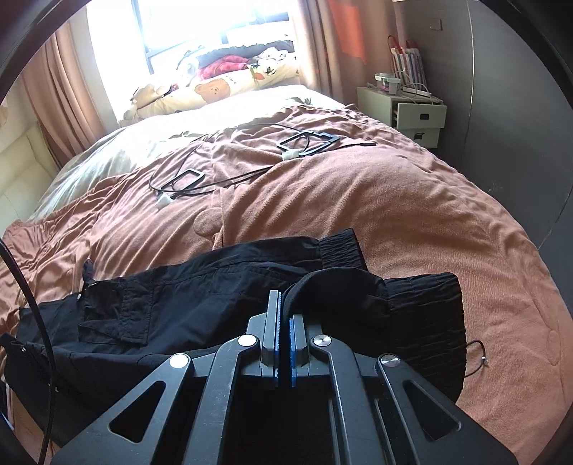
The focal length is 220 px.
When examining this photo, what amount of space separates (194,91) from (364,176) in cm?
126.4

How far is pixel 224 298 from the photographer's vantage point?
0.212m

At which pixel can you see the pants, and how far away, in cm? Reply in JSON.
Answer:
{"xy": [172, 303], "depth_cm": 23.9}

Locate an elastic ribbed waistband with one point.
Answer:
(423,315)

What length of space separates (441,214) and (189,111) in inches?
46.32

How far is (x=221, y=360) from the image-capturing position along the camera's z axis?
70 millimetres

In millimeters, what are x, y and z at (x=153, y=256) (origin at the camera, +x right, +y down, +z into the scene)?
(-197, 17, 297)

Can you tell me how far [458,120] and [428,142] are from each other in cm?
26.4

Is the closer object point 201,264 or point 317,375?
point 317,375

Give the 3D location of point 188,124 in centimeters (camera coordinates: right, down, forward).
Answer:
(-41.7, -52.1, 81.8)

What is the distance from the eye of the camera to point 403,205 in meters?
0.270

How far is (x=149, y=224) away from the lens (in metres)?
0.334

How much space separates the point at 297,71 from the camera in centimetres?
105.9

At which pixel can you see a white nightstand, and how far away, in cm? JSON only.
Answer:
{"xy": [408, 114], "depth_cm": 90.0}

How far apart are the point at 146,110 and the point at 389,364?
154.1 cm

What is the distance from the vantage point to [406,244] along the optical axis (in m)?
0.253

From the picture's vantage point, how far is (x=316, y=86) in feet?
3.402

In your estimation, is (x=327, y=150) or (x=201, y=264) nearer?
(x=201, y=264)

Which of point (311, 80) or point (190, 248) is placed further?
point (311, 80)

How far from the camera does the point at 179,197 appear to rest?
376mm
